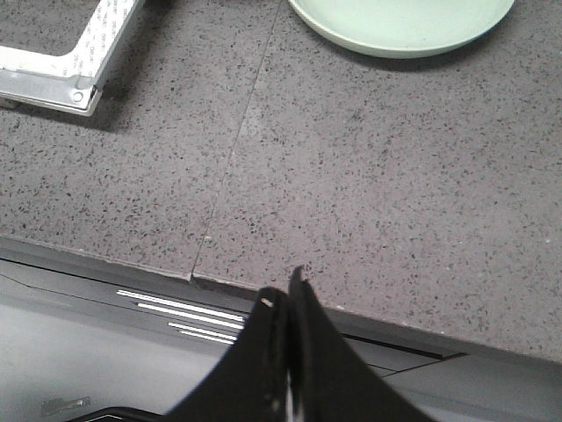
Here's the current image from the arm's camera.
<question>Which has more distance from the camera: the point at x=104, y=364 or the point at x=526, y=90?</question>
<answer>point at x=104, y=364</answer>
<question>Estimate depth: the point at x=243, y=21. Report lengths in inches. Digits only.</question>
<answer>14.6</answer>
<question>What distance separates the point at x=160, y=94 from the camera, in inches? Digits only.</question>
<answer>13.4</answer>
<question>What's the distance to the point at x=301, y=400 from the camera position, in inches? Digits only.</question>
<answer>2.9</answer>
